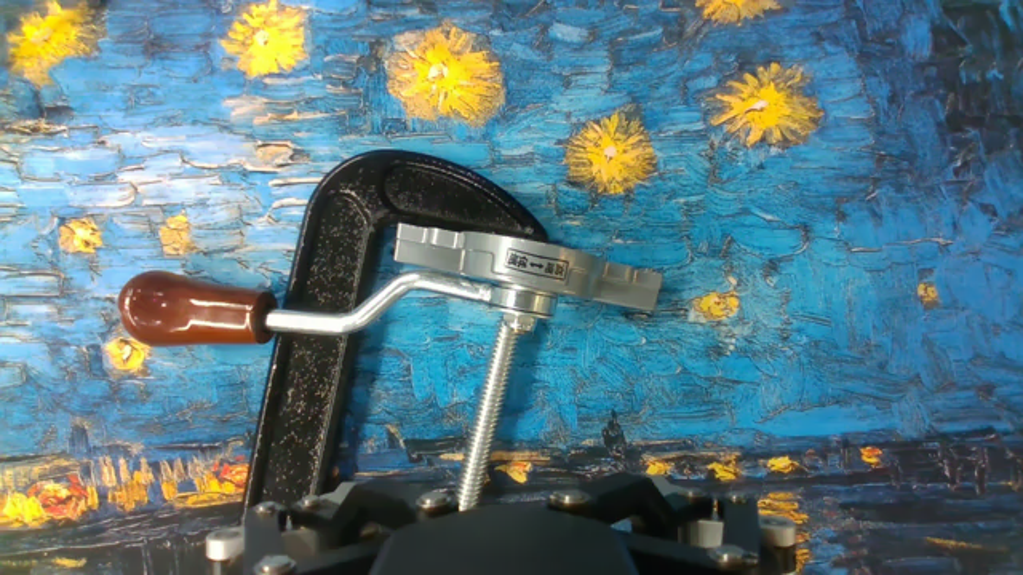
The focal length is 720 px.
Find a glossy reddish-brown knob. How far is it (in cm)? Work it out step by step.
Location: (179, 310)
Opposite edges: (197, 281), (197, 344)
Size in the image = 344 − 281 = 63 px
Actual size ≈ 3.3 cm
Depth = focal length × actual size / size in the image = 720 × 3.3 / 63 = 37.7 cm
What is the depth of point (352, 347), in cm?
40.9
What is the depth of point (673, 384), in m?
0.422
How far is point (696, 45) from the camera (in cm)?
42.3
